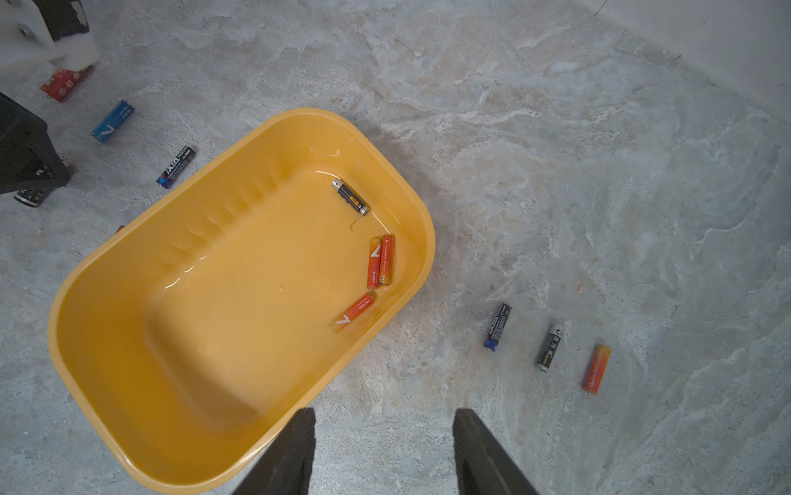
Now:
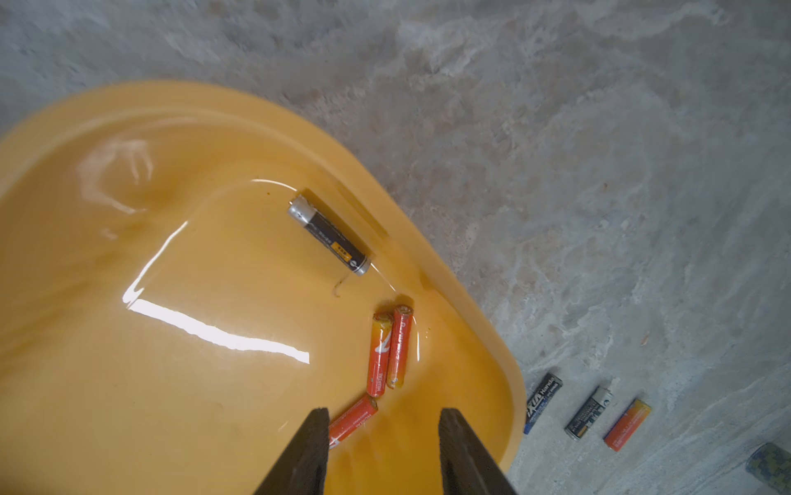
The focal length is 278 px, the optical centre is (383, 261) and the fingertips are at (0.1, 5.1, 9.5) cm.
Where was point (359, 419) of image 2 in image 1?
[363, 305]
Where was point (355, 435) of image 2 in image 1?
[360, 318]
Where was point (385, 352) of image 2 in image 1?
[377, 257]
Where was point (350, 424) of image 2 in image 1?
[357, 308]
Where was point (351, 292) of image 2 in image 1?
[360, 228]
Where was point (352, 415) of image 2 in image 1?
[358, 302]
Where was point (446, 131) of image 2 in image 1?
[404, 159]
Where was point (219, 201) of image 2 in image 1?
[303, 180]
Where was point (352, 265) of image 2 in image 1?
[359, 207]
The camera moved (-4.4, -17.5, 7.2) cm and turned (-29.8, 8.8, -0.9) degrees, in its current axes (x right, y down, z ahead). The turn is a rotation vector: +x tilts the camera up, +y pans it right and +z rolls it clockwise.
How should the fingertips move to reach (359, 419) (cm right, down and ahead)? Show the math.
Same point in image 1: (363, 305)
Lens distortion: small
With the camera's turn undone = (363, 305) rotated by (29.8, -8.8, 0.9) degrees = (316, 154)
Parallax in y = 154 − 419 = -265 px
Pixels from centre = 154 − 261 = -107 px
Depth = (focal length × move down − pixels from centre × move ahead) / parallax = (278 × (-17.5) − (-107) × 7.2) / (-265) = (-4865 − (-770.4)) / (-265) = -4094.6 / (-265) = 15.5 cm
Right of the camera ≈ -1.3 cm
Down from the camera ≈ 8.3 cm
From the fingertips = (right, down, depth) − fingertips = (-1.3, 8.3, 15.5) − (0.1, 5.1, 9.5) = (-1.4, 3.2, 6.0) cm
Would closing now pinch that exact spot? no
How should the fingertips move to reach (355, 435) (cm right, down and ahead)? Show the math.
Same point in image 1: (360, 318)
Lens distortion: small
With the camera's turn undone = (360, 318) rotated by (29.8, -8.8, 0.9) degrees = (314, 168)
Parallax in y = 168 − 435 = -267 px
Pixels from centre = 168 − 261 = -93 px
Depth = (focal length × move down − pixels from centre × move ahead) / parallax = (278 × (-17.5) − (-93) × 7.2) / (-267) = (-4865 − (-669.6)) / (-267) = -4195.4 / (-267) = 15.7 cm
Right of the camera ≈ -1.6 cm
Down from the camera ≈ 9.2 cm
From the fingertips = (right, down, depth) − fingertips = (-1.6, 9.2, 15.7) − (0.1, 5.1, 9.5) = (-1.7, 4.1, 6.2) cm
Would closing now pinch that exact spot? no
